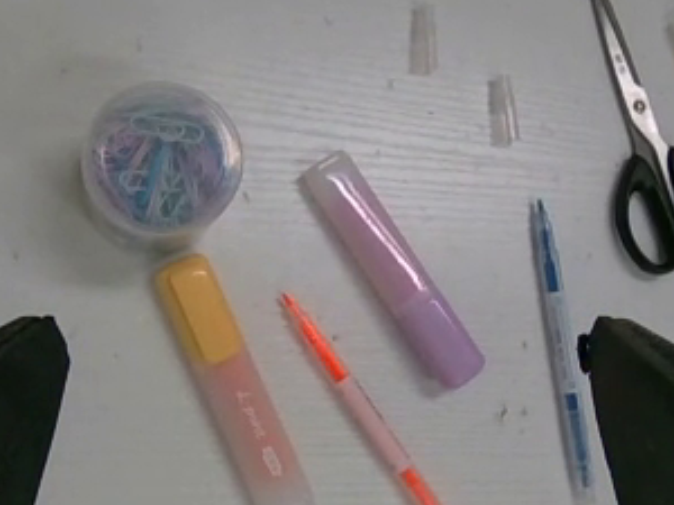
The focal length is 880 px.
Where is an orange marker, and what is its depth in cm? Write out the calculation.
Pixel: (230, 389)
Endpoints: (202, 403), (259, 377)
Apparent span = sqrt((259 - 202)^2 + (403 - 377)^2) = 63 px
Actual span ≈ 2.6 cm
Distance from the camera = focal length * actual span / apparent span = 880 * 2.6 / 63 = 36.3 cm
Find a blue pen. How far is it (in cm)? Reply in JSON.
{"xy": [562, 357], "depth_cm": 41.8}
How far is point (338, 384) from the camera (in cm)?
38.3
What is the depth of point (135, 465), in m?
0.354
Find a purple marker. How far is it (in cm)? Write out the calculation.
Pixel: (389, 270)
Endpoints: (319, 164), (465, 382)
Apparent span = sqrt((465 - 319)^2 + (382 - 164)^2) = 262 px
Actual span ≈ 11.6 cm
Distance from the camera = focal length * actual span / apparent span = 880 * 11.6 / 262 = 39.0 cm
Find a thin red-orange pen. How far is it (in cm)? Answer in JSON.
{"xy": [378, 427], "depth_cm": 38.3}
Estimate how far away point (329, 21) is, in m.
0.410
